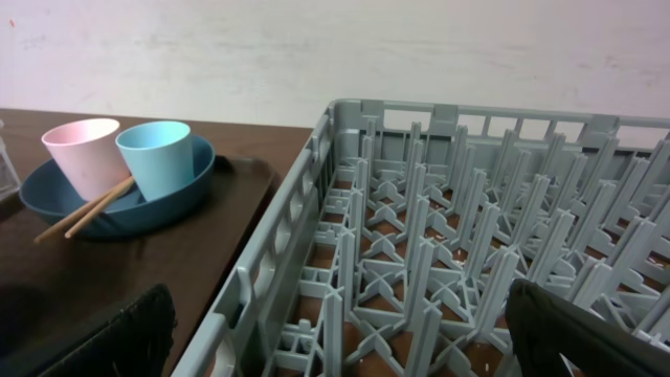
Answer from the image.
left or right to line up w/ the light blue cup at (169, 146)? left
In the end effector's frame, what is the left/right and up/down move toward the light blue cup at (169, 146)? left 173 mm, then down 37 mm
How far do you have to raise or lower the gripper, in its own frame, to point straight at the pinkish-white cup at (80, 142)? down 34 mm
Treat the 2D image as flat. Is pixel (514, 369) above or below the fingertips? below
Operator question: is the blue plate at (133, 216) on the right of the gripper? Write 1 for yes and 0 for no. 0
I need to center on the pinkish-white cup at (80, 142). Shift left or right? left
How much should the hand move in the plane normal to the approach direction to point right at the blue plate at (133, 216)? left 198 mm, then down 94 mm
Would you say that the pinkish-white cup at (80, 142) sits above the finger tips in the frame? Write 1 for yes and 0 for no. 1
